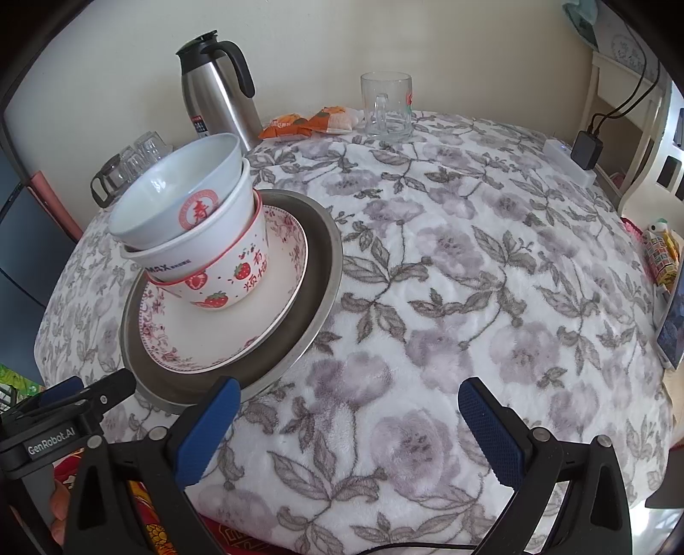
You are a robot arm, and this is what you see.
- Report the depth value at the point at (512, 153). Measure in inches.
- Somewhere near 13.2 in.
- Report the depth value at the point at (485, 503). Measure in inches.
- Somewhere near 5.4 in.
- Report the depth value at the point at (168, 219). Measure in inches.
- Somewhere near 4.5 in.
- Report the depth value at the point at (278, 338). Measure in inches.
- Somewhere near 6.6 in.
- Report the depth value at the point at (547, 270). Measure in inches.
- Somewhere near 8.8 in.
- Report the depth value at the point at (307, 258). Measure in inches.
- Somewhere near 7.7 in.
